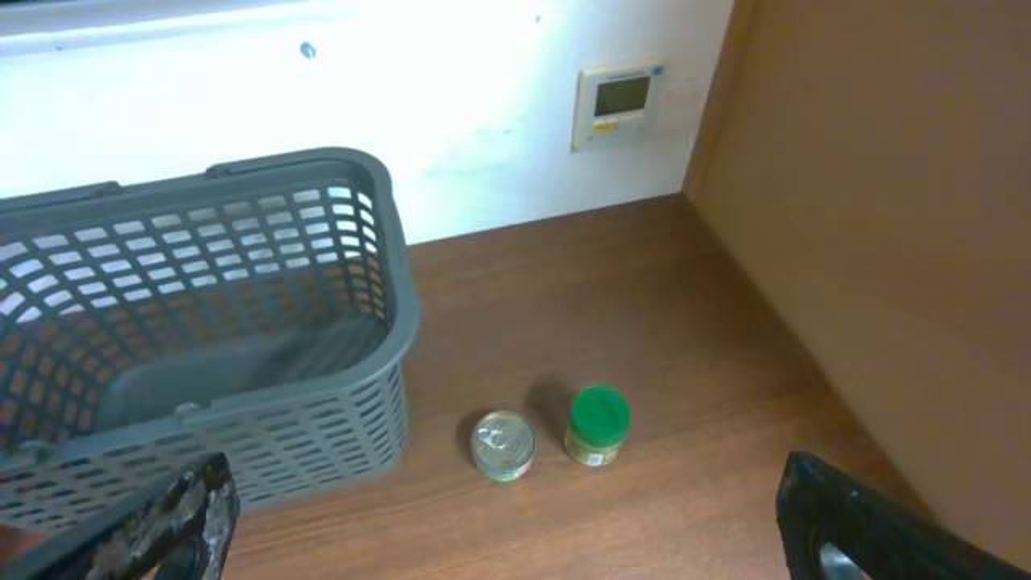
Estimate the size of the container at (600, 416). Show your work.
Real span ≈ 9.2 cm
Edge pixels: (589, 464), (607, 387)
Apparent span = √((607 − 589)² + (464 − 387)²) = 79 px
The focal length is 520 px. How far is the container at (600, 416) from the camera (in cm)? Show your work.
Depth = focal length × real span / apparent span = 520 × 9.2 / 79 = 60.6 cm
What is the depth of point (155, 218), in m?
0.549
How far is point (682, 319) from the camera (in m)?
0.763
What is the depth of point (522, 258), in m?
0.836
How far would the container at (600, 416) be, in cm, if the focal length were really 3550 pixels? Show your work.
Depth = focal length × real span / apparent span = 3550 × 9.2 / 79 = 413.4 cm
